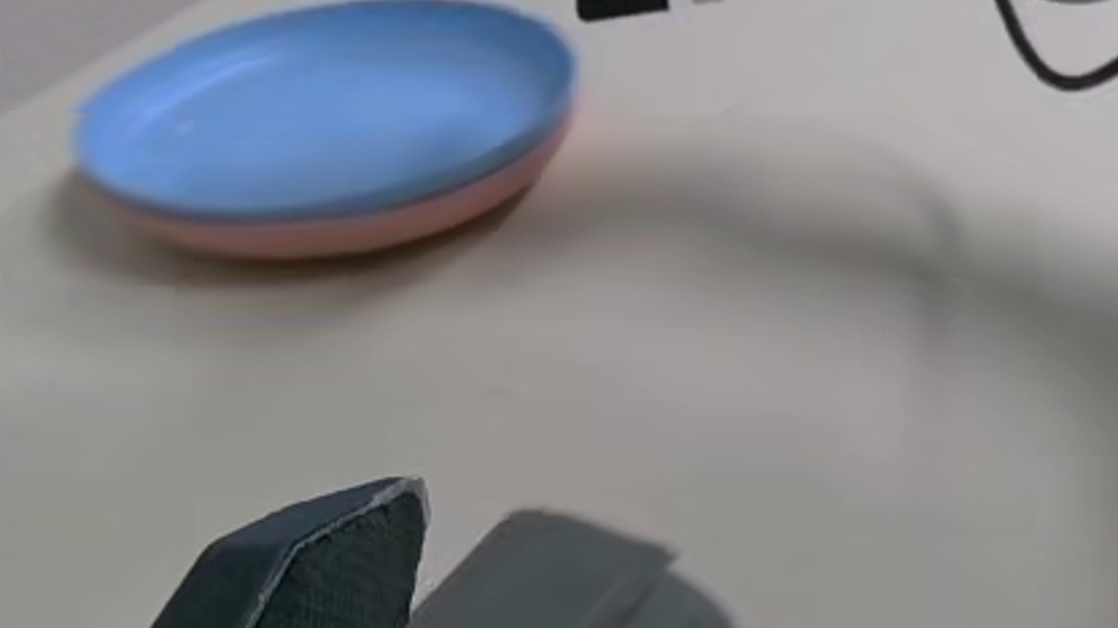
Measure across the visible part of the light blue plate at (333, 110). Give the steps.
True size ≈ 20.2 cm
Edges: (75, 145), (572, 79)
Size in pixels = √((572 − 75)² + (145 − 79)²) = 501 px
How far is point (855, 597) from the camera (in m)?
0.251
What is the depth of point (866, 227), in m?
0.379
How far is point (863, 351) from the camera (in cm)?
32.5
